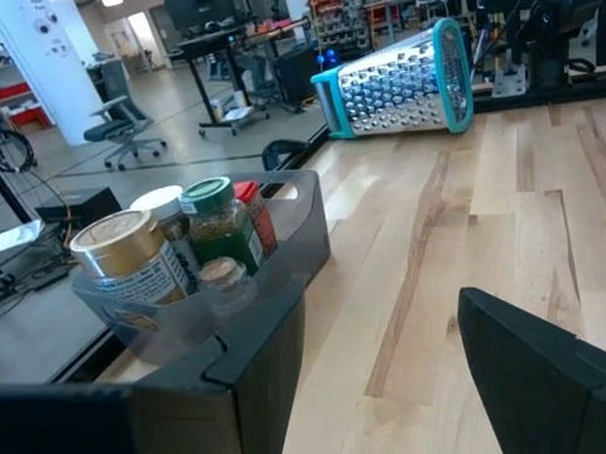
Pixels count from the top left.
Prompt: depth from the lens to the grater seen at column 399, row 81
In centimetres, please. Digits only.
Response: 58.2

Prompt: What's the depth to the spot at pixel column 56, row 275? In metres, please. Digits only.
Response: 2.625

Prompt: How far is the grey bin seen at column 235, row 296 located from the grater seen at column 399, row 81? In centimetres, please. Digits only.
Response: 42.8

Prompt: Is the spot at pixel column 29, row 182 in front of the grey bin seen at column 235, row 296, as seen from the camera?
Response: No.

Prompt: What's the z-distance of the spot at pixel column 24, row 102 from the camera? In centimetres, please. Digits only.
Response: 581.8

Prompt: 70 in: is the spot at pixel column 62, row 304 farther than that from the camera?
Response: Yes.

